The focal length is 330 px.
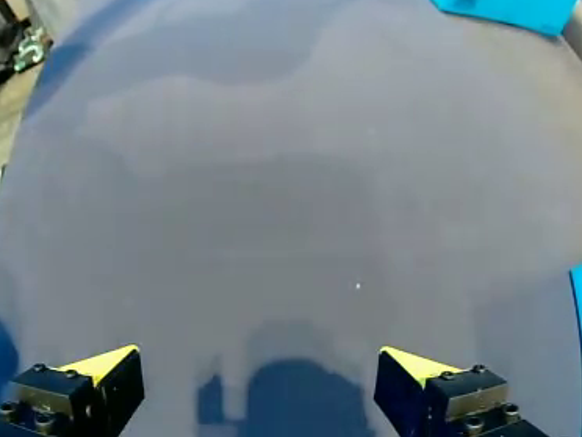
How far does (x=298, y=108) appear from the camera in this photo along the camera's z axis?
1.057 ft

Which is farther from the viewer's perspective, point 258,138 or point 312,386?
point 258,138

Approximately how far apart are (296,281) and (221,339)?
7.5cm

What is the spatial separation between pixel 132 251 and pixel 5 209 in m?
0.204

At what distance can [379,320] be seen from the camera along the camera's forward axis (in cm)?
24.5

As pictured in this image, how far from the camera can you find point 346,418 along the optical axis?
21.6 centimetres

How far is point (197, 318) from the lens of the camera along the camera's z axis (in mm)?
245

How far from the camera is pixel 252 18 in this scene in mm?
389

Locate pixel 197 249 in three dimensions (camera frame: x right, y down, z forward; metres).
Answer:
(-0.078, 0.026, 0.267)

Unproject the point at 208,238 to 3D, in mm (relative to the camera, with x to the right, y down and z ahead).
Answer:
(-69, 17, 271)

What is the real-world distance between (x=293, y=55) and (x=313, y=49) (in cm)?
2.8

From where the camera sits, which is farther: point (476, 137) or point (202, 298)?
point (476, 137)

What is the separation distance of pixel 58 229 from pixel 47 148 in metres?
0.122

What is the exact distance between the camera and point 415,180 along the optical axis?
291 millimetres

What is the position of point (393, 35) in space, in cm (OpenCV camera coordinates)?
(14.0, -24.2, 37.5)

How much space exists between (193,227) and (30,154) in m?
0.260

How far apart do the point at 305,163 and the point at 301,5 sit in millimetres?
274

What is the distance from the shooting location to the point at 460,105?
1.080ft

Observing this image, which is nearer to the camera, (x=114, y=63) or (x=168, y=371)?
(x=168, y=371)

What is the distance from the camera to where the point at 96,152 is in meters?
0.308

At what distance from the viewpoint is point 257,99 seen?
0.328 m
